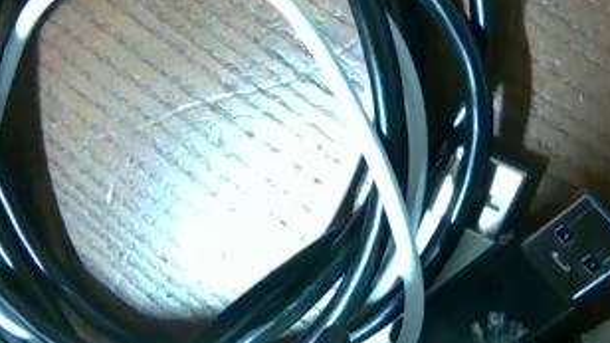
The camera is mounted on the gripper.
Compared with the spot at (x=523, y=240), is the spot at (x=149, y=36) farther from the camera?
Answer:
yes
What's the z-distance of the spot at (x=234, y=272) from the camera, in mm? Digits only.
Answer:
129
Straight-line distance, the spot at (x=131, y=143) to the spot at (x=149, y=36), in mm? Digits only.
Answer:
22
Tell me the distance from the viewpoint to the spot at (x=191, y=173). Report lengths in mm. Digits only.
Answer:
129
